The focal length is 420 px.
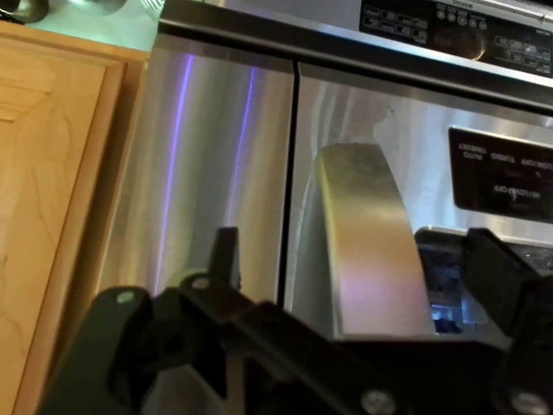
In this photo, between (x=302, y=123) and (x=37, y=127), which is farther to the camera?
(x=37, y=127)

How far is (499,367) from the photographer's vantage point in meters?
0.077

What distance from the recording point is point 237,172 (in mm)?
202

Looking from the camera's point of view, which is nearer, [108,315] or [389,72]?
[108,315]

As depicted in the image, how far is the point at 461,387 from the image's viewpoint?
0.272 feet

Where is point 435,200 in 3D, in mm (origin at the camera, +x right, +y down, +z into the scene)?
(82, -3, 219)

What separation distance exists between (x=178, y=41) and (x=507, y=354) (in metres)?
0.208

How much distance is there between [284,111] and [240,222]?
0.066 m

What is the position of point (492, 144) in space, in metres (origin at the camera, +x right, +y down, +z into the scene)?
(0.123, -0.036, 0.241)

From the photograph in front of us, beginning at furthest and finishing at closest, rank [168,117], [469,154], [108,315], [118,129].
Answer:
[118,129]
[469,154]
[168,117]
[108,315]

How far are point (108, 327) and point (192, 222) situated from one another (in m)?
0.095

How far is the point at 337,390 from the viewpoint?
71 mm

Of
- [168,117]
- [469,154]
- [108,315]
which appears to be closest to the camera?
[108,315]

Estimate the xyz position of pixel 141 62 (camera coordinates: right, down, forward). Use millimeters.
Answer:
(-97, -104, 302)

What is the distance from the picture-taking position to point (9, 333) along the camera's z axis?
0.223m

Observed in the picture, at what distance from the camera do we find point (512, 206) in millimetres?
227

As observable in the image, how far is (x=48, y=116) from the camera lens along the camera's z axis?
0.267m

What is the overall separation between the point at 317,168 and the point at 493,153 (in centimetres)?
10.8

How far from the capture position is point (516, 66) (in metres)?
0.669

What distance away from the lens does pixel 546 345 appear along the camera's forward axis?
0.086 m

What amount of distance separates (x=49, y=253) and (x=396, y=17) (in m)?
0.576

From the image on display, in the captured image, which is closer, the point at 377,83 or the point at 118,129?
the point at 377,83
